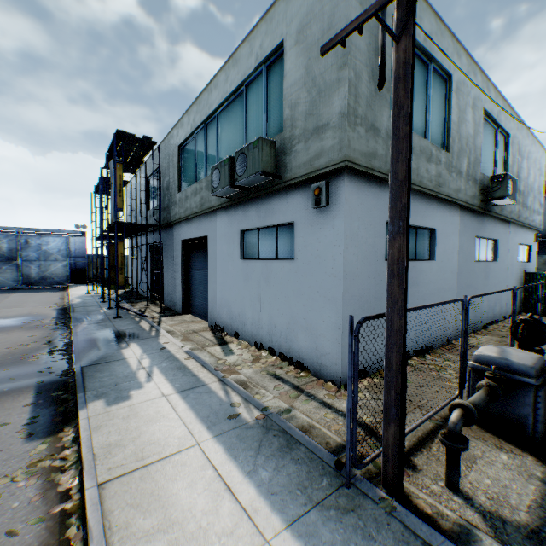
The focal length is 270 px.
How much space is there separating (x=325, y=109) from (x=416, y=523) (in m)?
7.18

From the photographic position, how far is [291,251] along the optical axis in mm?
7660

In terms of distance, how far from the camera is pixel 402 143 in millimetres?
3256

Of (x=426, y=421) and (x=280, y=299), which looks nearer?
(x=426, y=421)

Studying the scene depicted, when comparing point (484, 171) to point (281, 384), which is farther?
point (484, 171)

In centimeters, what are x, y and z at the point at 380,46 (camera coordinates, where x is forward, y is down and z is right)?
(621, -515, 244)

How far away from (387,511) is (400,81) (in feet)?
16.6

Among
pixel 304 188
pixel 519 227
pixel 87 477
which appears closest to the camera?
pixel 87 477

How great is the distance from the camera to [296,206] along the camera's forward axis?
23.7ft

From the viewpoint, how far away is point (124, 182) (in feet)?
70.5

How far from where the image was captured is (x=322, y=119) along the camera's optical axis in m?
6.23

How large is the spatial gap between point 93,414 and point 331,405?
4.56 meters

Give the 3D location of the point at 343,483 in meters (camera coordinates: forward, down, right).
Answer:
(3.57, 2.75, 0.92)

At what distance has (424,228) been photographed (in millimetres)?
8594

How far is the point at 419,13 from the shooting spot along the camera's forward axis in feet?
23.8

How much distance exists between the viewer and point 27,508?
339 cm

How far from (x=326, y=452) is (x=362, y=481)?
0.65 metres

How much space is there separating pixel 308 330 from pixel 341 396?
67.1 inches

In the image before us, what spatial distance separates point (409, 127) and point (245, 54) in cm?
804

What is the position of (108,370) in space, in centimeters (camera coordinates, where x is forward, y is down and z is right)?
(712, 255, -428)

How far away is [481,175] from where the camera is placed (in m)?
10.6

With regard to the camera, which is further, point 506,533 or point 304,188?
point 304,188

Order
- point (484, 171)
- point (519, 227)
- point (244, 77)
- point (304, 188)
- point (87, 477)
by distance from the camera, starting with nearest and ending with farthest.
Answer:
point (87, 477) → point (304, 188) → point (244, 77) → point (484, 171) → point (519, 227)
